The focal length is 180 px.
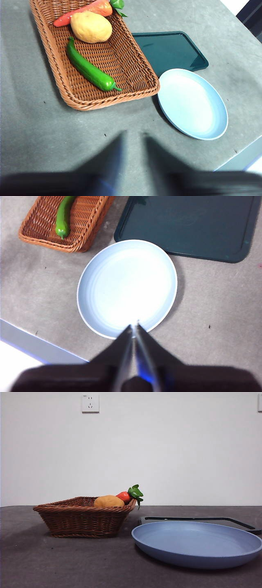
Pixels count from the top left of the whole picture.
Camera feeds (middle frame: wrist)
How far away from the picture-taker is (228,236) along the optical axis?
1.093ft

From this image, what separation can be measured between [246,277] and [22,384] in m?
0.337

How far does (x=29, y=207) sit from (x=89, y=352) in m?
0.478

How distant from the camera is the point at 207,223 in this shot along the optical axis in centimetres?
35.2

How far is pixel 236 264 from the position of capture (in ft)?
1.040

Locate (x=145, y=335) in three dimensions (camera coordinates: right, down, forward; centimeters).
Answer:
(0.6, 2.5, 10.9)

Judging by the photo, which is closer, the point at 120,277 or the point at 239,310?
the point at 239,310

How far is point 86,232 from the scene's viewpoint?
1.207 ft

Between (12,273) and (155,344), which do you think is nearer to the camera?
(155,344)

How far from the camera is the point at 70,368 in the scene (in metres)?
0.056

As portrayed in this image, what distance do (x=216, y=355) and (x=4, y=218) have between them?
0.687m

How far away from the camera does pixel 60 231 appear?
429mm

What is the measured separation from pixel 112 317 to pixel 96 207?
0.228 meters

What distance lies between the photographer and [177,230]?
367 millimetres

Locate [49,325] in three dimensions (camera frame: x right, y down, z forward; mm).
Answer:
(-180, 68, 394)

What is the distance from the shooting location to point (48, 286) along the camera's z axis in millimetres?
428

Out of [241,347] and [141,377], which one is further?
[241,347]
